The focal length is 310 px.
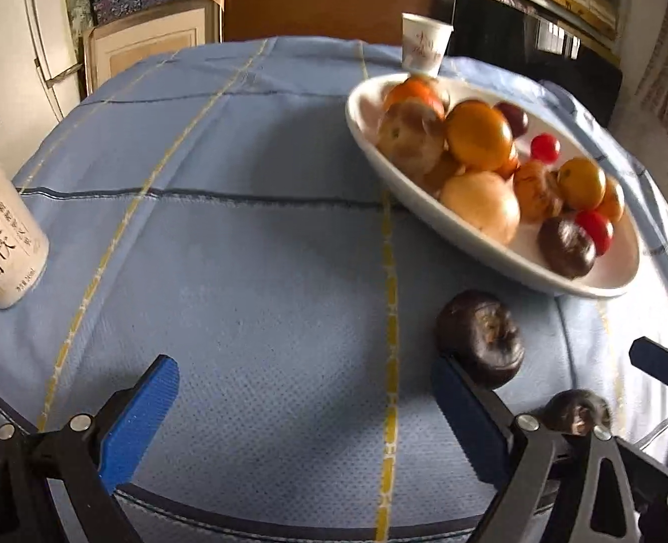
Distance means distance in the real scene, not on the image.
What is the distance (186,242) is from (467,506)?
0.187m

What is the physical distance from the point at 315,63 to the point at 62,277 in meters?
0.383

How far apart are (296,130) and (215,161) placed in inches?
2.76

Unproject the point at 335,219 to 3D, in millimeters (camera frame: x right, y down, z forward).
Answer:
(1, -29, 170)

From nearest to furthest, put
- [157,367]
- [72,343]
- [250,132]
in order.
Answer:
[157,367], [72,343], [250,132]

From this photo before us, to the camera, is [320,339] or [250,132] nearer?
[320,339]

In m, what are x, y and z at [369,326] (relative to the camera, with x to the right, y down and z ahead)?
(0.016, 0.024, 0.134)

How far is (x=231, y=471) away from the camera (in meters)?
0.093

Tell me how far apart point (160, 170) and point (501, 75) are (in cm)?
57.5

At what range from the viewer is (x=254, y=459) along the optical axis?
0.319ft

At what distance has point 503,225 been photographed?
0.135 meters

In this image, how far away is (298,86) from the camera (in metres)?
0.287

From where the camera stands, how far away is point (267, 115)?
0.240 metres

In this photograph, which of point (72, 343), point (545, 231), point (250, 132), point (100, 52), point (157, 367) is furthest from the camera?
point (100, 52)

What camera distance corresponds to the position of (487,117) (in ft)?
0.422

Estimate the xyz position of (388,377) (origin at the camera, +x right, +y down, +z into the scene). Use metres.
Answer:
(0.023, 0.044, 0.121)

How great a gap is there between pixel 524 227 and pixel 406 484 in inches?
6.38

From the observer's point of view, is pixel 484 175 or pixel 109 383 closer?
pixel 109 383

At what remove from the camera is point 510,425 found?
6.9cm

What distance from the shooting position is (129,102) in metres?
0.260

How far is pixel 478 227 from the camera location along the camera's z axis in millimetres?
137

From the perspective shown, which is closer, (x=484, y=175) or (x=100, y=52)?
(x=484, y=175)

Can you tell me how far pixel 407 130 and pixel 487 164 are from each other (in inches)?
1.81
